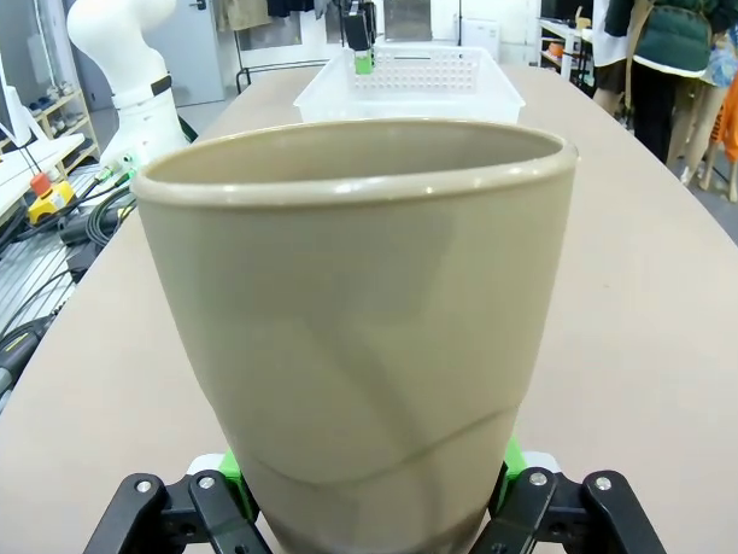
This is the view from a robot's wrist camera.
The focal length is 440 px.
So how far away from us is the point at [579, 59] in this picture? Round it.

I'd estimate 224 centimeters.

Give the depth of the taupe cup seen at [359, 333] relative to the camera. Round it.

Approximately 6 centimeters.

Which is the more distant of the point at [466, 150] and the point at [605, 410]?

The point at [605, 410] is more distant.

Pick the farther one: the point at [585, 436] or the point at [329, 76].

The point at [329, 76] is further away.

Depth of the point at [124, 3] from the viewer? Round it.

It's about 52 centimeters away.

